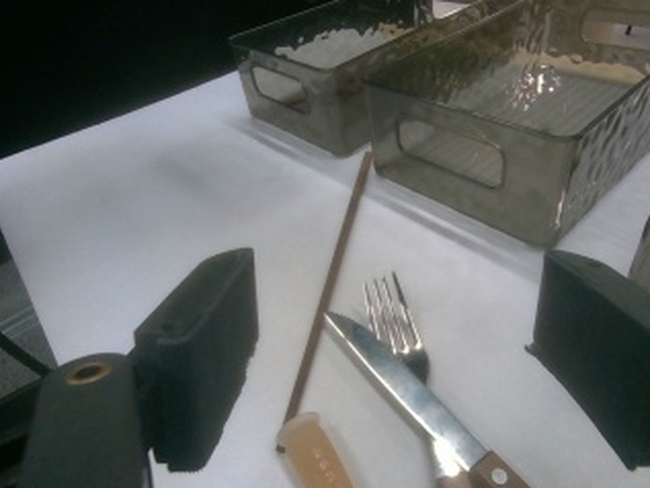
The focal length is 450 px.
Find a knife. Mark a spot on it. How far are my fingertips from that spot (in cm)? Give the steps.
Where the fingertips would meet: pixel (391, 272), depth ≈ 11.2 cm
Knife: pixel (466, 454), depth ≈ 18.1 cm
Ahead = object depth - fingertip depth = 18.1 - 11.2 = 6.9 cm
Right of the fingertips ≈ 3.6 cm
Down from the fingertips ≈ 7.8 cm
Total distance = sqrt(ahead^2 + right^2 + down^2) = sqrt(6.9^2 + 3.6^2 + 7.8^2) = 11.0 cm
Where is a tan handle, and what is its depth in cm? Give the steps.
Pixel: (304, 439)
Opposite edges: (294, 468), (333, 449)
Span in pixels = sqrt((333 - 294)^2 + (468 - 449)^2) = 43 px
Actual span ≈ 1.7 cm
Distance = focal length * actual span / span in pixels = 450 * 1.7 / 43 = 17.8 cm
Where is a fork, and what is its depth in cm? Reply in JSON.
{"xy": [390, 320], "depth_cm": 24.5}
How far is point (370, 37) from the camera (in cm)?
53.4
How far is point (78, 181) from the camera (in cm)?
40.4
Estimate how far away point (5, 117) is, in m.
1.101
